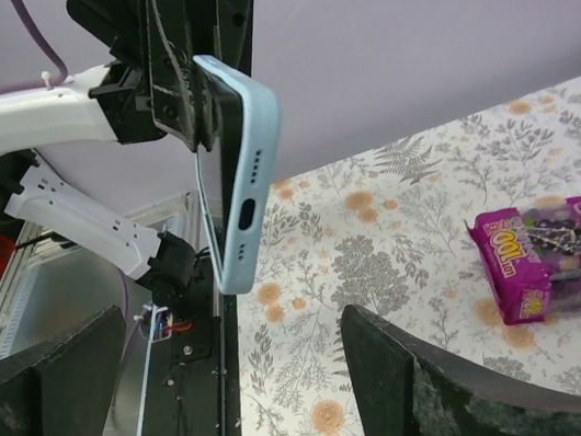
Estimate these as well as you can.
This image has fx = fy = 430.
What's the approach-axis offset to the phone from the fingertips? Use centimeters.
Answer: 3.4 cm
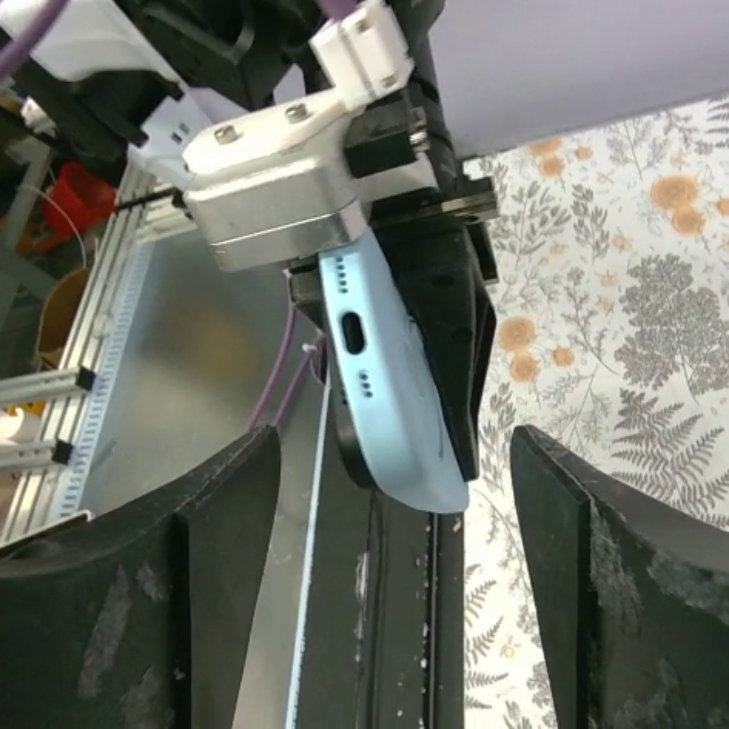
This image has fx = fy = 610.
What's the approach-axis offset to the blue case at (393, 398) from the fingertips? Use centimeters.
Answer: 0.7 cm
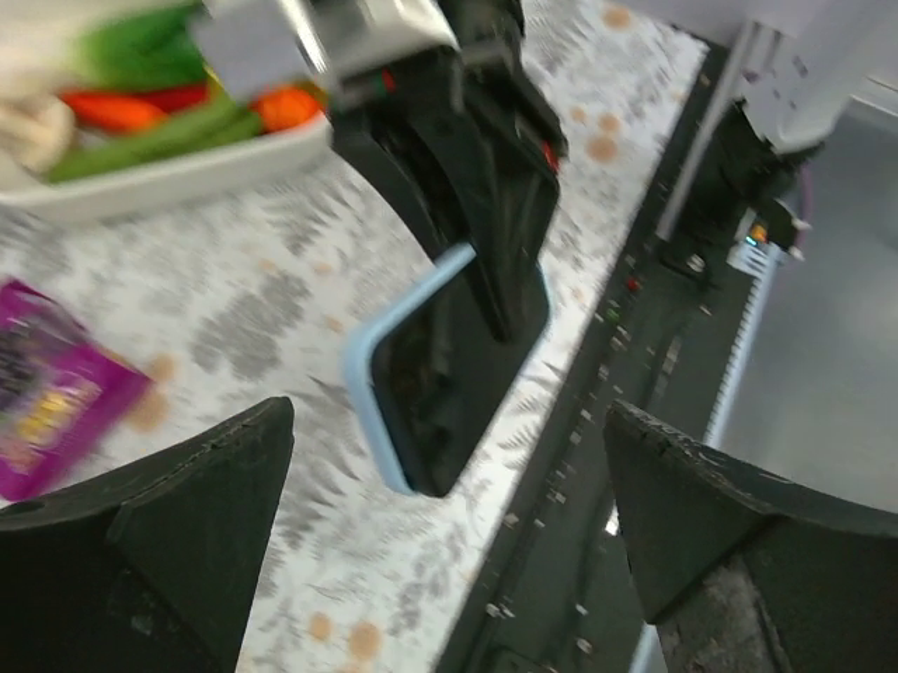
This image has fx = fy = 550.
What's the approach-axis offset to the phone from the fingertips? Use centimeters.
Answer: 4.4 cm
